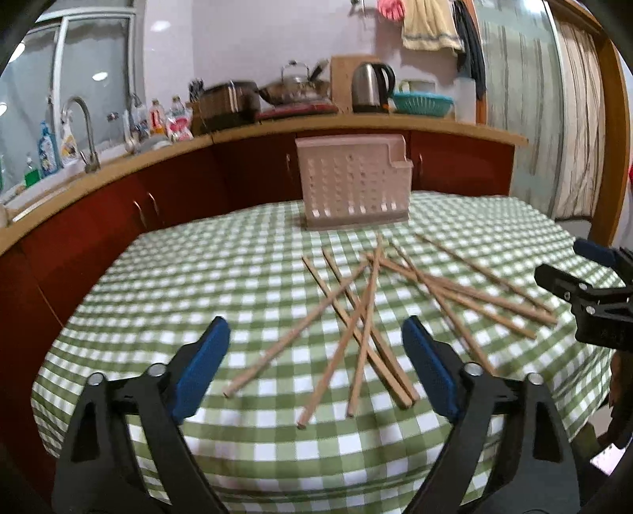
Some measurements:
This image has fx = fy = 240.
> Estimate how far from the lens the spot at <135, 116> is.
Roughly 79.3 centimetres
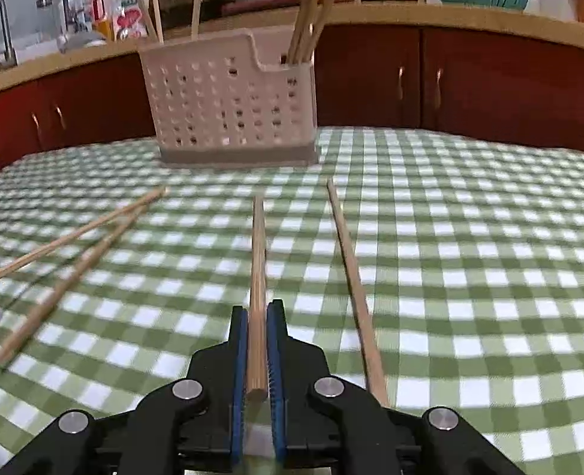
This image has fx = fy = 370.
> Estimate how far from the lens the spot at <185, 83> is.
Roughly 34.0 centimetres
